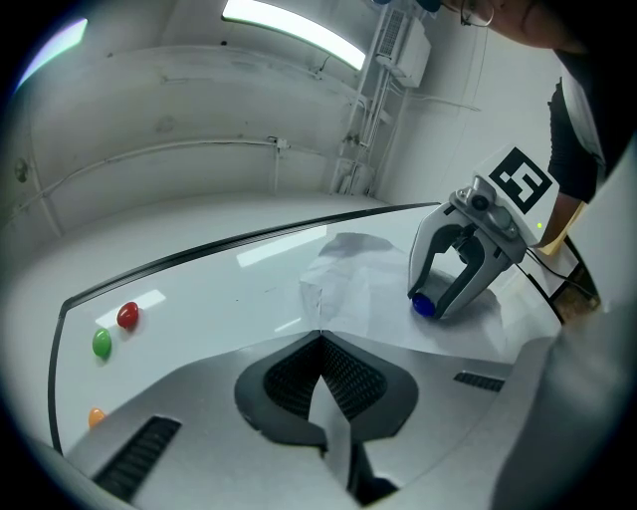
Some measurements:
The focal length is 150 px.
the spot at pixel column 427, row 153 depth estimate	158.0 cm
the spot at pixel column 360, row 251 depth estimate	20.5 cm
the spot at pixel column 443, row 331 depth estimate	13.2 cm
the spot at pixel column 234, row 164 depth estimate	112.9 cm
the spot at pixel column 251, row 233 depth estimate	20.5 cm
